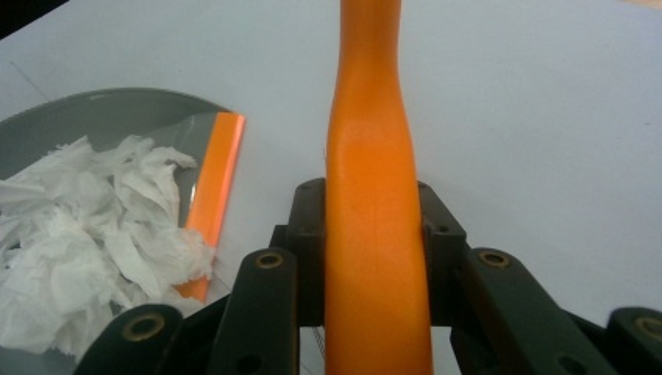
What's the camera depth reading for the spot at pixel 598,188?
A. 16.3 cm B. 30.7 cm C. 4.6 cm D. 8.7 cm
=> A. 16.3 cm
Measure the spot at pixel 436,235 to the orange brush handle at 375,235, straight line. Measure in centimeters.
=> 1.3 cm
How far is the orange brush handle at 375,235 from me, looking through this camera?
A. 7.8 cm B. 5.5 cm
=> A. 7.8 cm
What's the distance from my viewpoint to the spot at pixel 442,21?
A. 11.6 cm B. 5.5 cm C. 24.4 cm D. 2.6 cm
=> C. 24.4 cm
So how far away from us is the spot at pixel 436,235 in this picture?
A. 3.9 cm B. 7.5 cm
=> B. 7.5 cm
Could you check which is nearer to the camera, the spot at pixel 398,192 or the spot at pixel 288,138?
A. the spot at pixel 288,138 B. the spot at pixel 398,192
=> B. the spot at pixel 398,192
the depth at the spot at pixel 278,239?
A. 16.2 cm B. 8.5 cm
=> B. 8.5 cm
